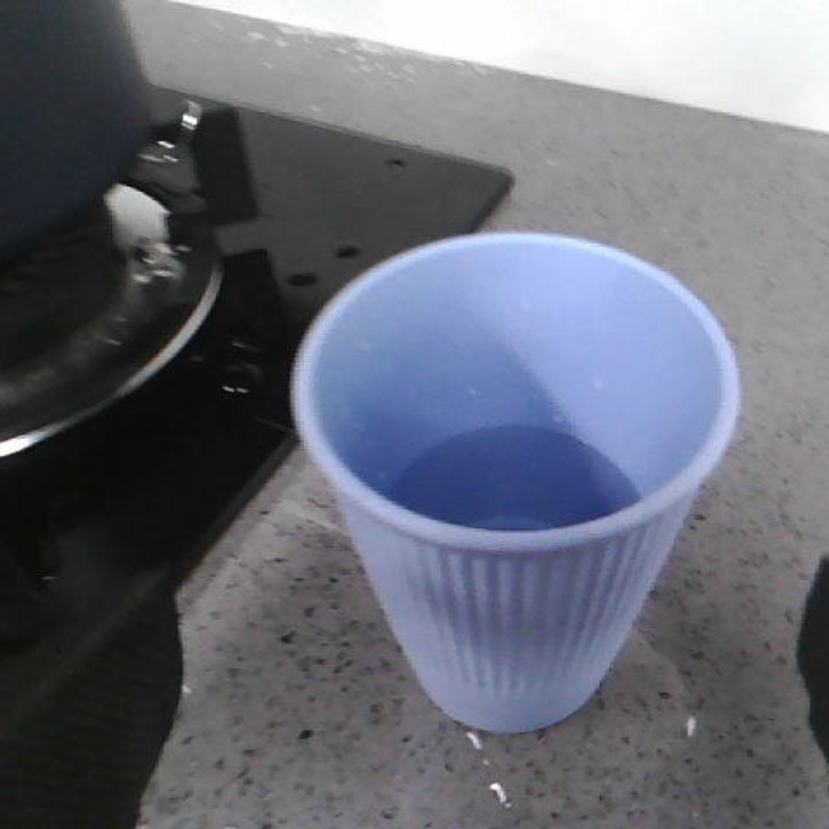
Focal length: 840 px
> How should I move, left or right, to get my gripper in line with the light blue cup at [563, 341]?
Right, judging by the image.
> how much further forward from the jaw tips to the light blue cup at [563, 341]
The light blue cup at [563, 341] is 9.6 centimeters ahead.
